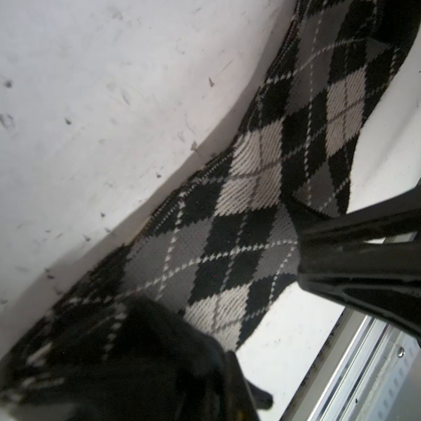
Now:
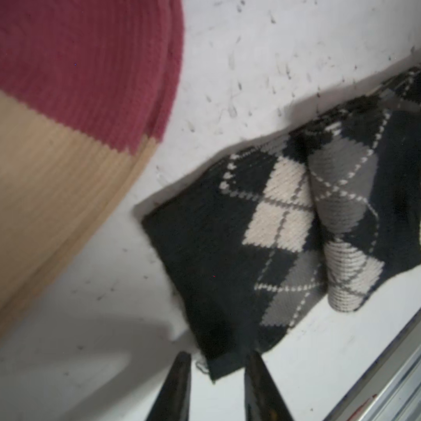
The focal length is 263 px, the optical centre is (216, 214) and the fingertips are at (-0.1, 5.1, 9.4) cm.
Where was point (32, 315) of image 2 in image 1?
out of view
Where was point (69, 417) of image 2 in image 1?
out of view
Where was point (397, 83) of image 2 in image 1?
[165, 214]
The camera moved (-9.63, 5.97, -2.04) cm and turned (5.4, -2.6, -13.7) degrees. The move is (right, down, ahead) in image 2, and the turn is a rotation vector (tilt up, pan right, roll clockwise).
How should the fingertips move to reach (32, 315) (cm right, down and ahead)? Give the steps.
Same point in image 1: out of view, so can't triangulate
Estimated depth ≈ 7.6 cm
Right of the camera ≈ -5.4 cm
Down from the camera ≈ 2.7 cm
Offset = (right, down, depth) - fingertips = (-5.4, 2.7, 7.6) - (-0.1, 5.1, 9.4) = (-5.3, -2.4, -1.8) cm
Would closing now pinch that exact spot? no
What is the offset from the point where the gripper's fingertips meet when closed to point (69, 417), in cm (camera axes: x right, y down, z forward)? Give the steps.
Same point in image 1: out of view, so can't triangulate
Estimated depth ≈ 8.8 cm
Right of the camera ≈ -4.9 cm
Down from the camera ≈ 6.3 cm
Offset = (right, down, depth) - fingertips = (-4.9, 6.3, 8.8) - (-0.1, 5.1, 9.4) = (-4.8, 1.2, -0.6) cm
Would closing now pinch that exact spot? maybe
